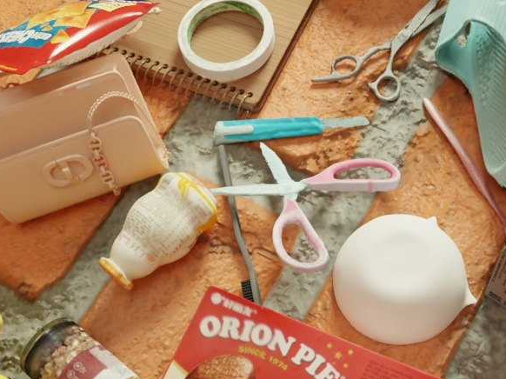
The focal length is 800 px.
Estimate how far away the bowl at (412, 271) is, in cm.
66.6
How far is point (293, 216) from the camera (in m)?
0.685
